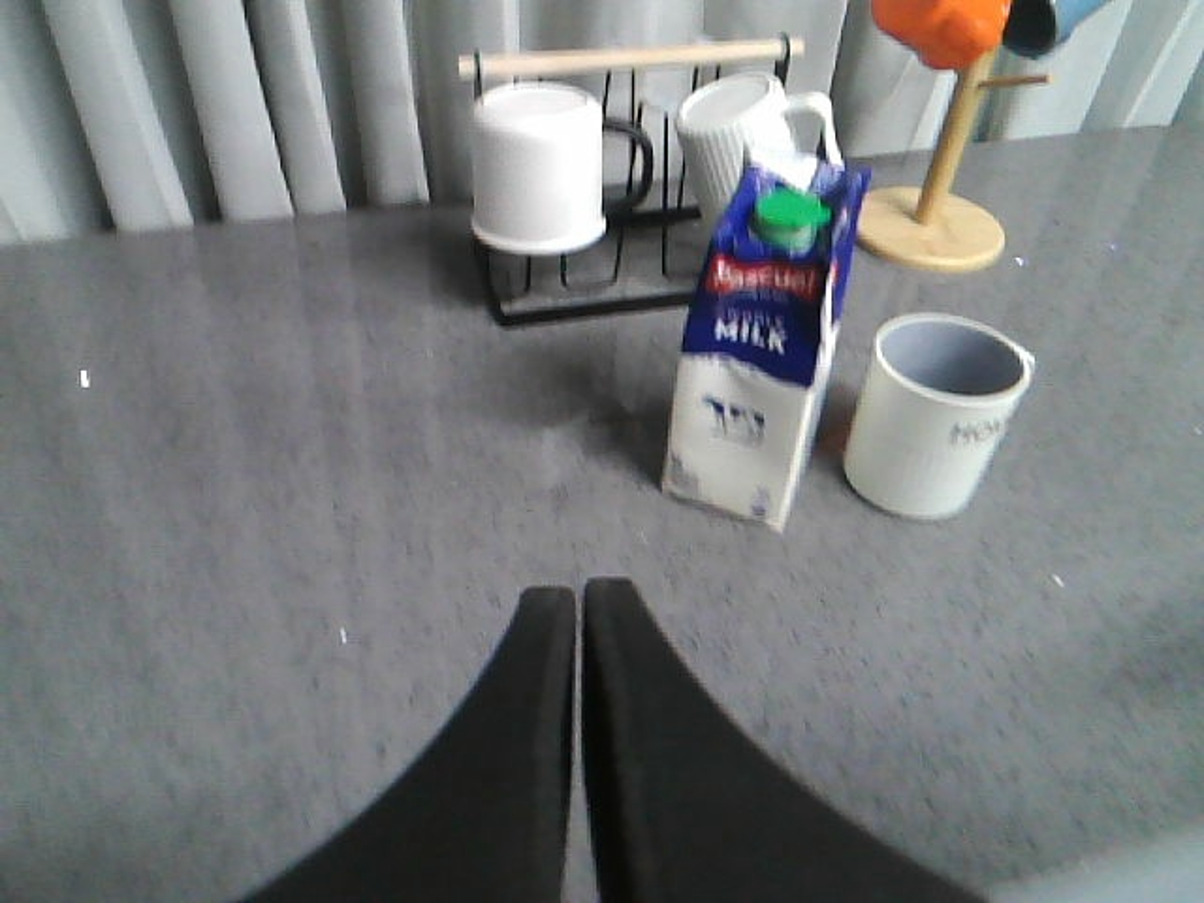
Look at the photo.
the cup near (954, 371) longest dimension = 12.0 cm
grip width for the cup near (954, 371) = 7.7 cm
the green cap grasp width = 3.1 cm
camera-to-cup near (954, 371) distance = 56.1 cm
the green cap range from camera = 43.4 cm
